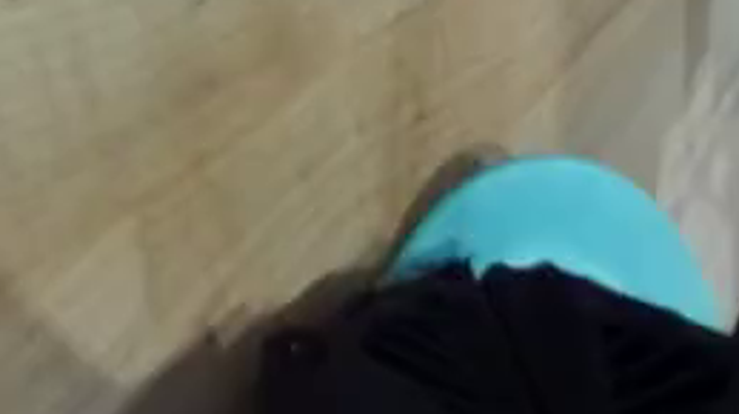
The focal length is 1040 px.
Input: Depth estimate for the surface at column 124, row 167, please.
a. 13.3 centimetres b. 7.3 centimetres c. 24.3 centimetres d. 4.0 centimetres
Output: a
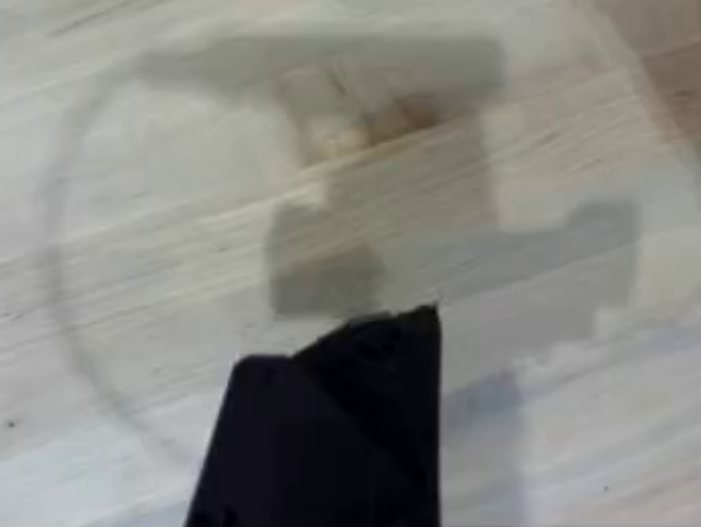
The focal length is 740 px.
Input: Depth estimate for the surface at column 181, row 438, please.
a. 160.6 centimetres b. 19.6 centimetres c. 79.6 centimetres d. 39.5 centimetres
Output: d
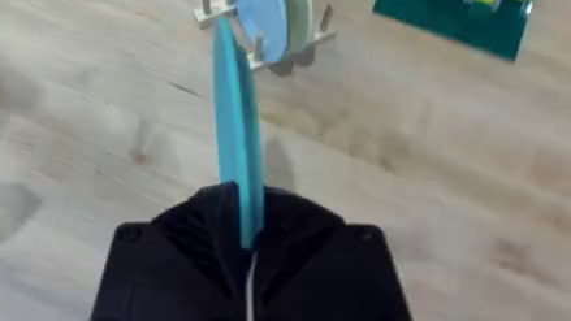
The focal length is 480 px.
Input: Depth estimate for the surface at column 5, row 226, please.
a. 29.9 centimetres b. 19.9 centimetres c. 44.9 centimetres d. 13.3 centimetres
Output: c
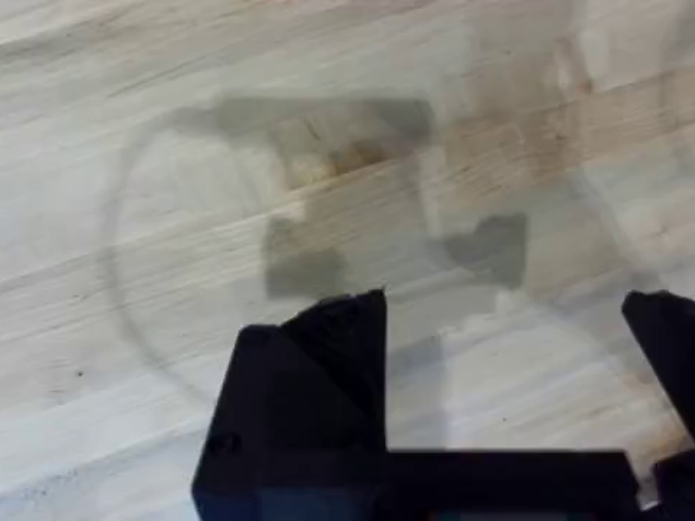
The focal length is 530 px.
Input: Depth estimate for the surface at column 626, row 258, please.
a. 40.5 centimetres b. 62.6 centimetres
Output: a
